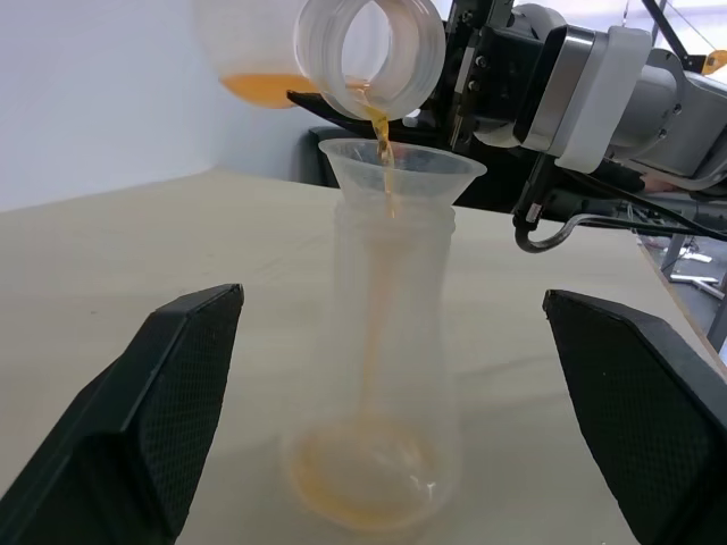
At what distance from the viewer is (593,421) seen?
8.1 cm

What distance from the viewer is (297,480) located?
205 millimetres

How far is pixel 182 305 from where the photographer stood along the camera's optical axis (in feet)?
0.257

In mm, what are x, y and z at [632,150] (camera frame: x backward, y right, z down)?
(-211, 128, -59)

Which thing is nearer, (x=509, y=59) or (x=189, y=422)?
(x=189, y=422)

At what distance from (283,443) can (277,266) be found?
0.245 m

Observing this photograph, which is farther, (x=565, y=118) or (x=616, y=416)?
(x=565, y=118)

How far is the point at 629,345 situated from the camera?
0.236 ft

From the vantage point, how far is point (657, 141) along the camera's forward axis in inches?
8.02

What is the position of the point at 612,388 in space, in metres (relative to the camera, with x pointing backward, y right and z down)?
(-0.075, 0.042, 0.020)

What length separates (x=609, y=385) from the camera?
0.251ft

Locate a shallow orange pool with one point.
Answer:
(360,485)

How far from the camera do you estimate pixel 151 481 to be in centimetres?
6.2

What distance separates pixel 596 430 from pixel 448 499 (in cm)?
14.7

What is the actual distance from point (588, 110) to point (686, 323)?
12.56 inches

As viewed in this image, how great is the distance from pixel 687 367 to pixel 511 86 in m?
0.143

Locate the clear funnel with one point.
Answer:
(400, 170)

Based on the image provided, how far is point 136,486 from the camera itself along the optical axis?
0.061 m

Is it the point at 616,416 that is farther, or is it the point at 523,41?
the point at 523,41
